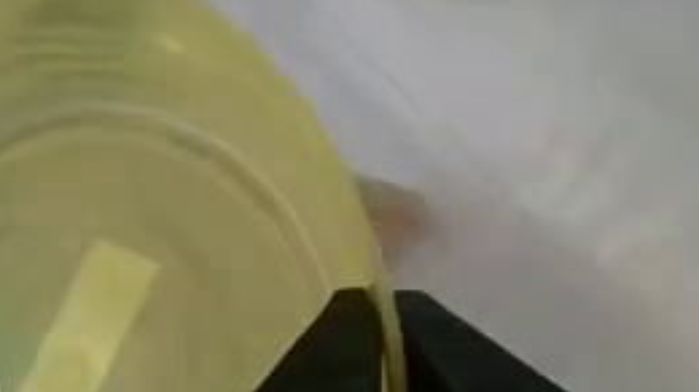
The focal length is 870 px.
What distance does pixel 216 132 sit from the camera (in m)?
0.14

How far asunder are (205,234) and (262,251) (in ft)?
0.03

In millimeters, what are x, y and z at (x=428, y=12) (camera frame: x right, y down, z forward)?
(33, -78, 370)

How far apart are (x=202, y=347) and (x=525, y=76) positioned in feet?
0.75

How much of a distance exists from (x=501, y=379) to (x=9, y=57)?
95mm

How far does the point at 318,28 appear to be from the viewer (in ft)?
1.34

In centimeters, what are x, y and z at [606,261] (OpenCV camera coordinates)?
(9.1, 2.3, 31.5)

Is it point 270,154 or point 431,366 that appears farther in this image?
point 270,154

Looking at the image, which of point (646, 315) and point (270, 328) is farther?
point (646, 315)

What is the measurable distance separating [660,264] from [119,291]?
214mm

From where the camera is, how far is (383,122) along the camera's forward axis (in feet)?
1.25

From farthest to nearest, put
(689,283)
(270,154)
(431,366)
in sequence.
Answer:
(689,283) → (270,154) → (431,366)

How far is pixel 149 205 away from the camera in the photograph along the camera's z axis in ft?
0.47

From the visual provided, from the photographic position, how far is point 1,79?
137 millimetres

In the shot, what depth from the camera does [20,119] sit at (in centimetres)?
14.0

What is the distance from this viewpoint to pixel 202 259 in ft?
0.47

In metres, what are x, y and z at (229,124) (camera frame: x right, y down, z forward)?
(-0.019, -0.011, 0.133)

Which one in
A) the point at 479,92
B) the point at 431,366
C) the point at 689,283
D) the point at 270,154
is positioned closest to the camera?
the point at 431,366

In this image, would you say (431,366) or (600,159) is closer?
(431,366)

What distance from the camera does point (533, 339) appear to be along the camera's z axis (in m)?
0.33

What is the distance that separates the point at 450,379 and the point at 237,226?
6.5 centimetres

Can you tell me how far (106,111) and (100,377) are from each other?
0.149 feet

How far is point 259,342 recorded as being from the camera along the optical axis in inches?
5.50
